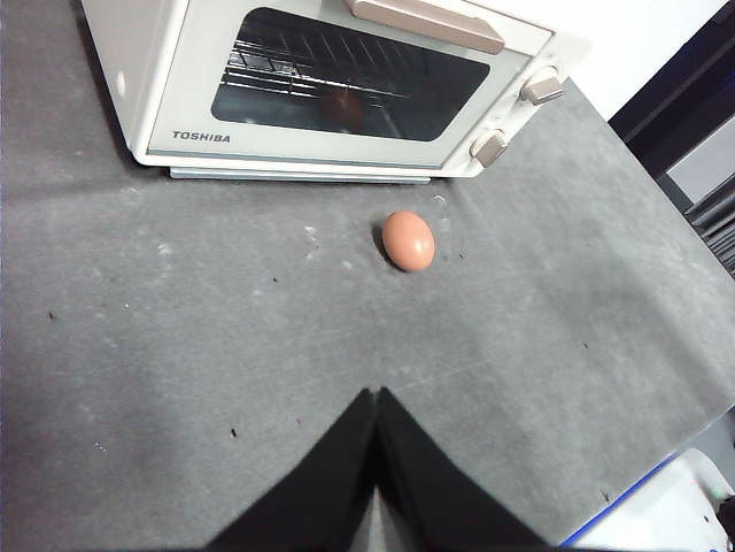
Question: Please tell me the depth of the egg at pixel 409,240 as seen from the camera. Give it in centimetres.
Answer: about 45.9 cm

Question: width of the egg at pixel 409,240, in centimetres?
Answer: about 4.8 cm

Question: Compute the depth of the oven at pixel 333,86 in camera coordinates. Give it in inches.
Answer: about 14.9 in

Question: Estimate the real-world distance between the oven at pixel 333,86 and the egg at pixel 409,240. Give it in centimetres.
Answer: about 14.6 cm

